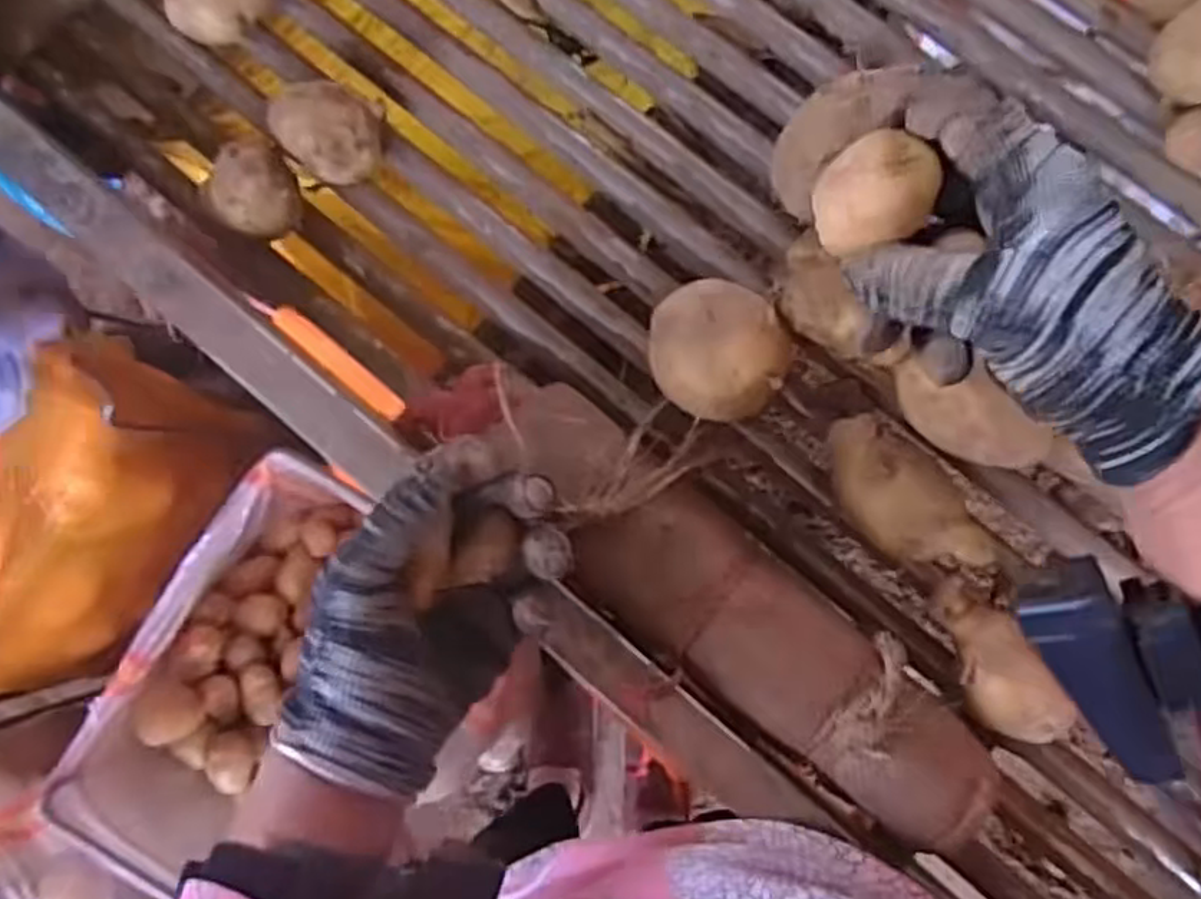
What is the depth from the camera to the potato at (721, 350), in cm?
44.5
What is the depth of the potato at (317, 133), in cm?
47.1
